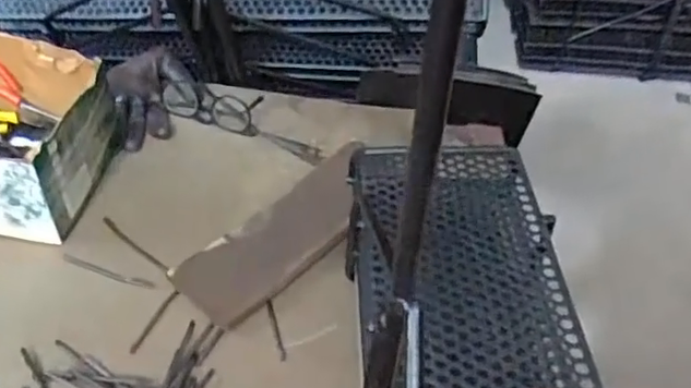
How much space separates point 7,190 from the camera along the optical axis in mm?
567

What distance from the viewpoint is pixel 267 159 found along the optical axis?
723mm

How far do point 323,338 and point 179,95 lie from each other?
36.3cm

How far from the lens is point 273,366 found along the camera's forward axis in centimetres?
53.6

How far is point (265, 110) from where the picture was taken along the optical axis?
767 mm

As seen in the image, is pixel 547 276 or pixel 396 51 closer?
pixel 547 276

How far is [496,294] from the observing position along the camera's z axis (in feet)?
1.647

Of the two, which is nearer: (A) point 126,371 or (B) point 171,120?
(A) point 126,371

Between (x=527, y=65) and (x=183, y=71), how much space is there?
3.899 feet

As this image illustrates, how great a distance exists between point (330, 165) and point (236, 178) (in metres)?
0.100

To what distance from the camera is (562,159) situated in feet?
5.701

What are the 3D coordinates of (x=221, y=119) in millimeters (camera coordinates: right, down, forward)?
(-143, -86, 760)

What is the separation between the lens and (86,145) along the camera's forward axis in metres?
0.636

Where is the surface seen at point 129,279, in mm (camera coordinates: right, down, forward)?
(-197, 78, 592)

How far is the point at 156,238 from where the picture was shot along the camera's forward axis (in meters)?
0.633

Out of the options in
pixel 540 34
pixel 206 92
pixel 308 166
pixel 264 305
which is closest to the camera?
pixel 264 305

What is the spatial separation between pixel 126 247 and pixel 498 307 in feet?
1.100

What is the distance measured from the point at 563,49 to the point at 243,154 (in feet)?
4.008

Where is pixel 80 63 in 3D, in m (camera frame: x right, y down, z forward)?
(-0.270, -0.134, 0.657)

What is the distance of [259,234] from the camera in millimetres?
626

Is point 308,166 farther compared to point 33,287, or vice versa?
point 308,166

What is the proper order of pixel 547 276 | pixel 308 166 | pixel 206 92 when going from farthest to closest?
pixel 206 92 > pixel 308 166 > pixel 547 276

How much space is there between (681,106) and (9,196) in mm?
1575
